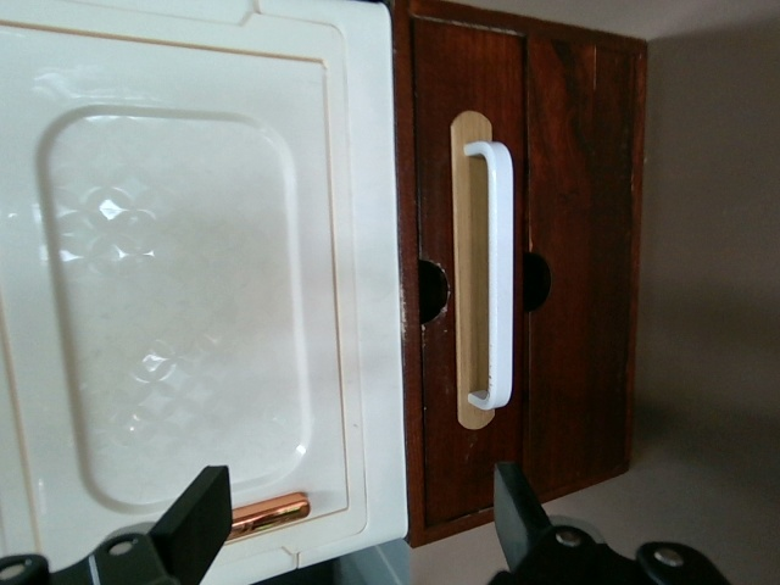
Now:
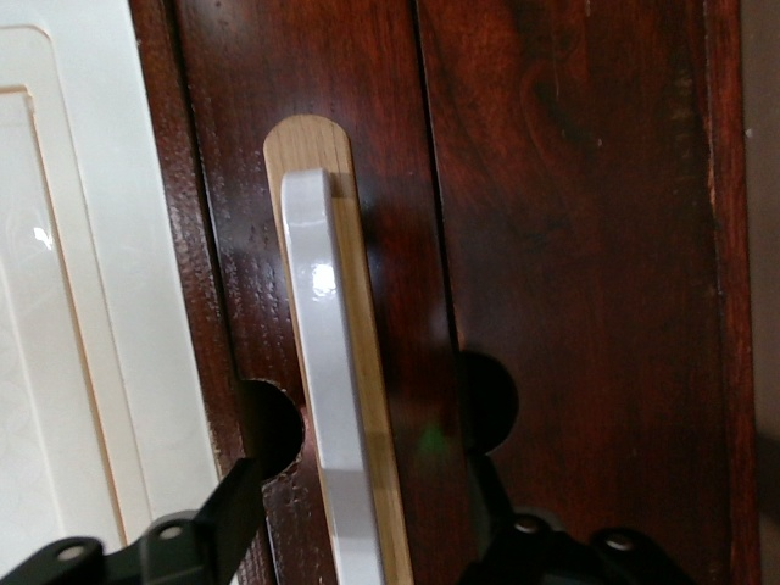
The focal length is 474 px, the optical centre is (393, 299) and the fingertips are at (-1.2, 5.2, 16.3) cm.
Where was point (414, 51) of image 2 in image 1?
[522, 89]
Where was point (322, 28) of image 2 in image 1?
[483, 66]
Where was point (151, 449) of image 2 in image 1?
[363, 301]
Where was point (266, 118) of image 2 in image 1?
[452, 109]
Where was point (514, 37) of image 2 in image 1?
[566, 93]
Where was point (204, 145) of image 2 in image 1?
[419, 118]
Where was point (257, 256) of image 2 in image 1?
[439, 187]
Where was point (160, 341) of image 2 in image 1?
[379, 232]
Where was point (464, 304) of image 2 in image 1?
[534, 227]
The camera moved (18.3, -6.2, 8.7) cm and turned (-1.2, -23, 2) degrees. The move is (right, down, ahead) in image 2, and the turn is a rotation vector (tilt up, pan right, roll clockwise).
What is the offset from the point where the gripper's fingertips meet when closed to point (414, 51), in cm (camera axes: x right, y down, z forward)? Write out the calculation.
Same point in image 1: (522, 89)
Lens distortion: small
With the camera's turn undone = (522, 89) rotated by (1.2, 23, -2) degrees = (759, 19)
Parallax in x = 759 - 414 = 345 px
Pixels from centre = 759 - 393 = 366 px
Depth = (focal length · move right - pixels from centre · move ahead) / parallax = (474 · 18.3 - 366 · 8.7) / 345 = (8674.2 - 3184.2) / 345 = 5490 / 345 = 15.9 cm
Right of the camera = (x - centre x) · depth / focal length = (414 - 393) · 15.9 / 474 = 0.7 cm
Down from the camera = (y - centre y) · depth / focal length = (51 - 299) · 15.9 / 474 = -8.3 cm
From the fingertips = (right, down, depth) - fingertips = (0.7, -8.3, 15.9) - (-1.2, 5.2, 16.3) = (1.9, -13.5, -0.4) cm
Between the fingers? no
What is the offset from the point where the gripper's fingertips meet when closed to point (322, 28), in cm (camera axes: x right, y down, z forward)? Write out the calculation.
Same point in image 1: (483, 66)
Lens distortion: small
With the camera's turn undone = (483, 66) rotated by (1.2, 23, -2) degrees = (701, 3)
Parallax in x = 701 - 322 = 379 px
Pixels from centre = 701 - 393 = 308 px
Depth = (focal length · move right - pixels from centre · move ahead) / parallax = (474 · 18.3 - 308 · 8.7) / 379 = (8674.2 - 2679.6) / 379 = 5994.6 / 379 = 15.8 cm
Right of the camera = (x - centre x) · depth / focal length = (322 - 393) · 15.8 / 474 = -2.4 cm
Down from the camera = (y - centre y) · depth / focal length = (28 - 299) · 15.8 / 474 = -9.0 cm
From the fingertips = (right, down, depth) - fingertips = (-2.4, -9.0, 15.8) - (-1.2, 5.2, 16.3) = (-1.2, -14.2, -0.5) cm
Between the fingers? no
